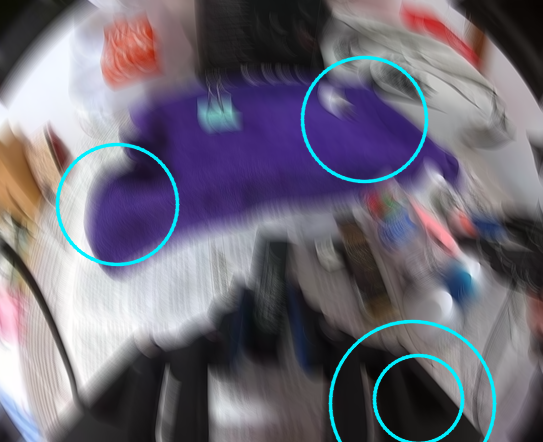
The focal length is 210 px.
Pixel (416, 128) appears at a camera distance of 8 inches.
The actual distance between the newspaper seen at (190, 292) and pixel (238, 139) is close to 6 inches.
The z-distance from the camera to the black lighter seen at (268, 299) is 4 inches.
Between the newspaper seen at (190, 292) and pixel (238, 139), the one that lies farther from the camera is pixel (238, 139).
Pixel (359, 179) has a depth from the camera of 6 inches.
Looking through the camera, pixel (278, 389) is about 4 inches away.
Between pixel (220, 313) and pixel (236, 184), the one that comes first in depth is pixel (220, 313).
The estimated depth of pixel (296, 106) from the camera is 10 inches.
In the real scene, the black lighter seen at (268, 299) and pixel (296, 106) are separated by 10 inches, point to point.
